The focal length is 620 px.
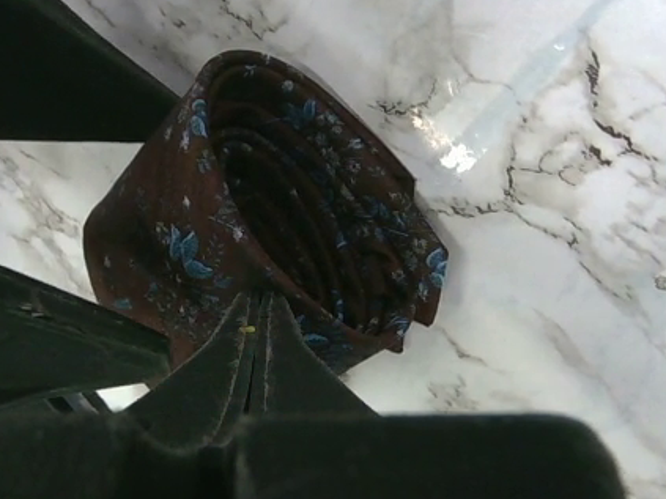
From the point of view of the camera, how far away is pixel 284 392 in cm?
8.6

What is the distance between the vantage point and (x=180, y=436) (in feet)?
0.226

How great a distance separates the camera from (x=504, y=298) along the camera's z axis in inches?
7.34

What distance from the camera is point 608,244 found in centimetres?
16.9

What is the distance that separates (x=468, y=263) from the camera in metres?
0.188

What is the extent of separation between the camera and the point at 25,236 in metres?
0.283

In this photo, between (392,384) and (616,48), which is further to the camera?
(392,384)

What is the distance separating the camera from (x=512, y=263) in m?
0.182

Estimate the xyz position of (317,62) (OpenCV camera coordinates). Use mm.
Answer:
(-5, -58, 189)

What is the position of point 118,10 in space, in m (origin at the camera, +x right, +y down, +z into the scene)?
(-0.079, -0.088, 0.217)

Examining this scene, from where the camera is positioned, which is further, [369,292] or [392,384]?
[392,384]

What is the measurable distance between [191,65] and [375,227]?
3.49 inches

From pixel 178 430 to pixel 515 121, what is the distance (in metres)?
0.131

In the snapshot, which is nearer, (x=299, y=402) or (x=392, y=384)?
(x=299, y=402)

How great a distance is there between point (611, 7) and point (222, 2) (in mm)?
116

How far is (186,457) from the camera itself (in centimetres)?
4.1

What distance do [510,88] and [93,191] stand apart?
6.74 inches

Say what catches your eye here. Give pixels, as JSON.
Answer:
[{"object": "rolled tie", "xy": [270, 214]}]
